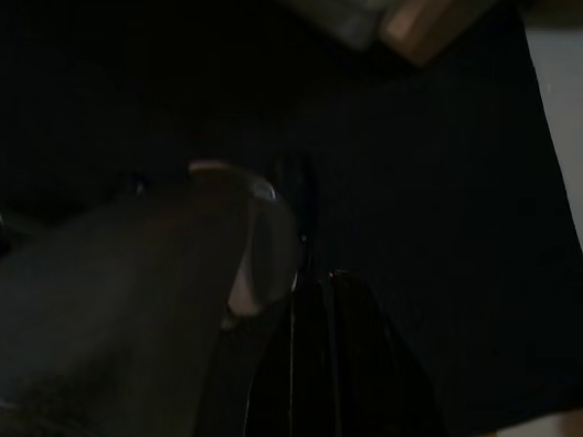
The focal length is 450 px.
camera to point 391,134 distance pls
[centimetres] Number only. Answer: 62.3
Point 563,116 is how far from the camera, in centimetres? Number only. Answer: 61.6
Work out how far point 438,259 is from the camera's viewpoint. [centimetres] Number only. Answer: 63.9
